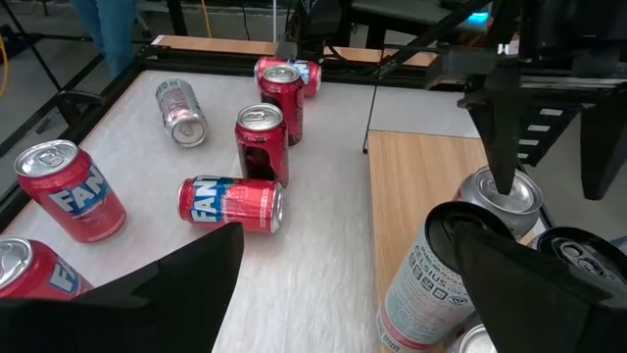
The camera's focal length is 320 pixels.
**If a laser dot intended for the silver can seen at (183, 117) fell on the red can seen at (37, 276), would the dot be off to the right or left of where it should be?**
left

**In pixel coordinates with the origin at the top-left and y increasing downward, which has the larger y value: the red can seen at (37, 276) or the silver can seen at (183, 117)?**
the red can

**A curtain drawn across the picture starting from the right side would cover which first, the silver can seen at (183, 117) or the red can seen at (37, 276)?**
the silver can

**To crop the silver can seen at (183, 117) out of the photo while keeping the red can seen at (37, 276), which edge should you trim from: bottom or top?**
top

